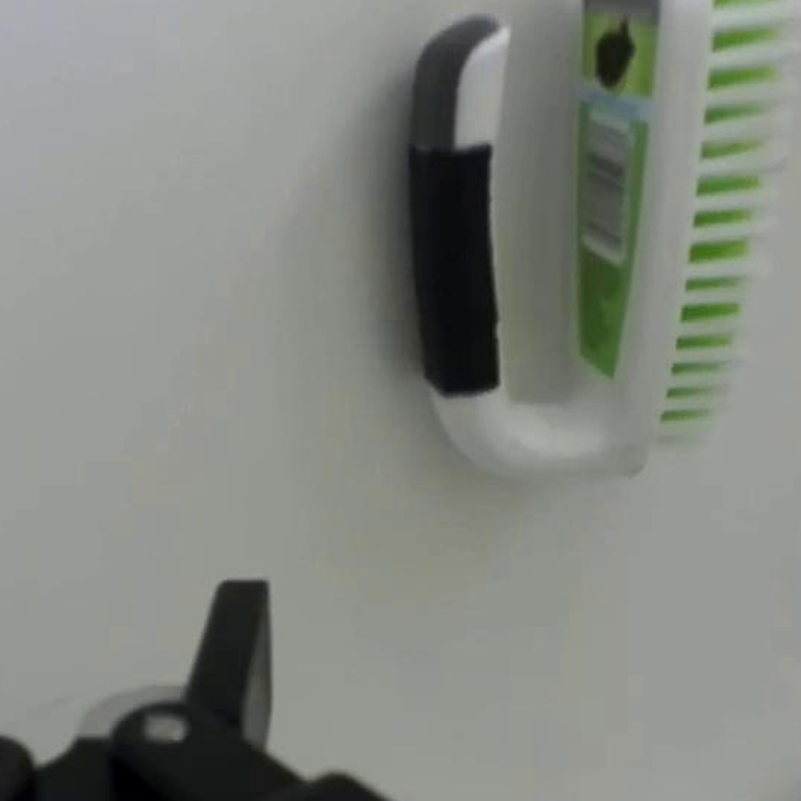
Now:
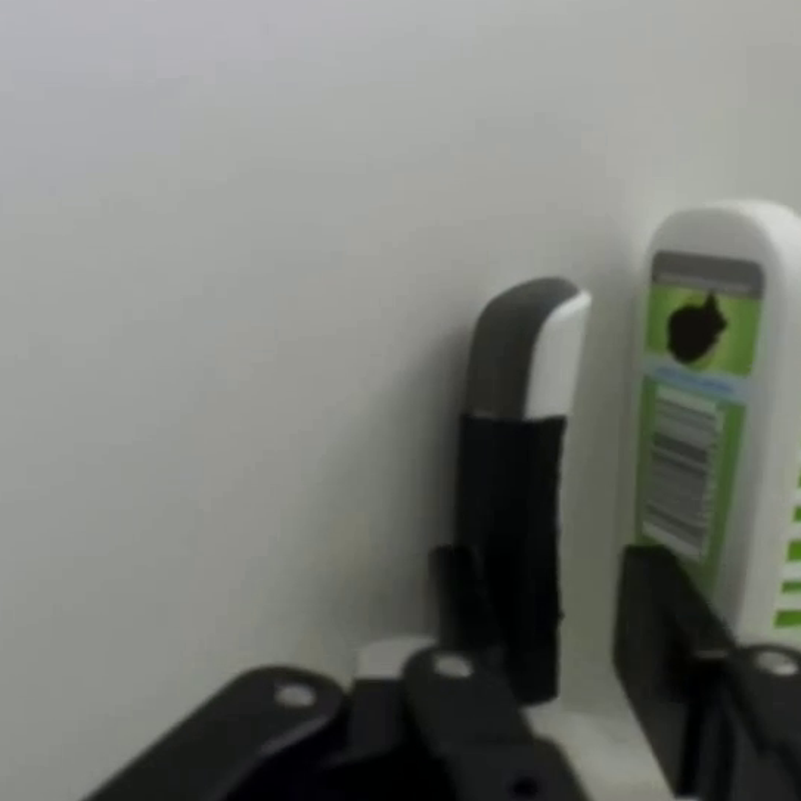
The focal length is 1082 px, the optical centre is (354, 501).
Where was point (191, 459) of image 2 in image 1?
[182, 198]
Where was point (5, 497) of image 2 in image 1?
[36, 237]
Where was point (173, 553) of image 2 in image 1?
[175, 277]
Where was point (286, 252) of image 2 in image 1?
[246, 11]
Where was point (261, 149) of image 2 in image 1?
out of view
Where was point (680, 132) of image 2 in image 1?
out of view
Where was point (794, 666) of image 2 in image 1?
on the gripper
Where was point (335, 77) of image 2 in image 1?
out of view
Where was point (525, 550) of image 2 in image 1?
[468, 261]
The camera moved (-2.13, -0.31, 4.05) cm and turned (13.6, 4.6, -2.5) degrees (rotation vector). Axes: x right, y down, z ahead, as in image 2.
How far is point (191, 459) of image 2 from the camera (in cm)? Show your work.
Same point in image 1: (182, 198)
Lens distortion: small
Without the rotation = (182, 198) rotated by (-13.6, -4.6, 2.5) degrees = (107, 451)
Disparity in x = 107 - 191 = -84 px
Pixels from centre = 107 - 354 = -247 px
Depth = (focal length * move right - pixels from centre * move ahead) / disparity = (1082 * (-2.13) - (-247) * 4.05) / (-84) = (-2304.66 - (-1000.35)) / (-84) = -1304.31 / (-84) = 15.5 cm
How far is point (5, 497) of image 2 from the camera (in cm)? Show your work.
Same point in image 1: (36, 237)
Lens distortion: small
Without the rotation = (36, 237) rotated by (-13.6, -4.6, 2.5) degrees = (-43, 480)
Disparity in x = -43 - 5 = -48 px
Pixels from centre = -43 - 354 = -397 px
Depth = (focal length * move right - pixels from centre * move ahead) / disparity = (1082 * (-2.13) - (-397) * 4.05) / (-48) = (-2304.66 - (-1607.85)) / (-48) = -696.81 / (-48) = 14.5 cm
